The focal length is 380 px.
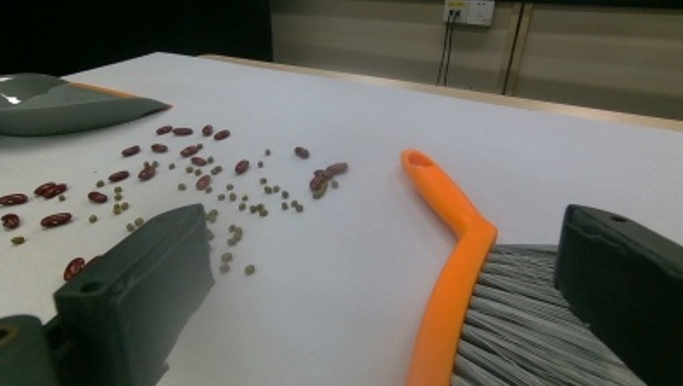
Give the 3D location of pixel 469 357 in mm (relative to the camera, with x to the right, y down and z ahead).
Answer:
(52, 66, 150)

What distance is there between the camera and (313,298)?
18.1 centimetres

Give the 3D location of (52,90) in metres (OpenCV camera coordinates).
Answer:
(-0.346, -0.122, 0.450)

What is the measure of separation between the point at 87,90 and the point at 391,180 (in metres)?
0.398

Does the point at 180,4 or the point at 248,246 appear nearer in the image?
the point at 248,246

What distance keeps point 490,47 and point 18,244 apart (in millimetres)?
1454

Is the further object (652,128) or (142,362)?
(652,128)

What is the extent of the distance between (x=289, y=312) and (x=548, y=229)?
160 millimetres

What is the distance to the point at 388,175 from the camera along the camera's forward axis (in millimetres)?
278

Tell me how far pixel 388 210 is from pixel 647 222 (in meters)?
0.159

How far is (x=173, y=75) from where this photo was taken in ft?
1.714

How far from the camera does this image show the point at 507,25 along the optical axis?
1293 mm

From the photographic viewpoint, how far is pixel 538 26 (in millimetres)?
1256

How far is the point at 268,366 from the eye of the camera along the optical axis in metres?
0.153

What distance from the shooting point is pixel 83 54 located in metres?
0.993

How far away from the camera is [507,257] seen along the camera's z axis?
18.1 centimetres
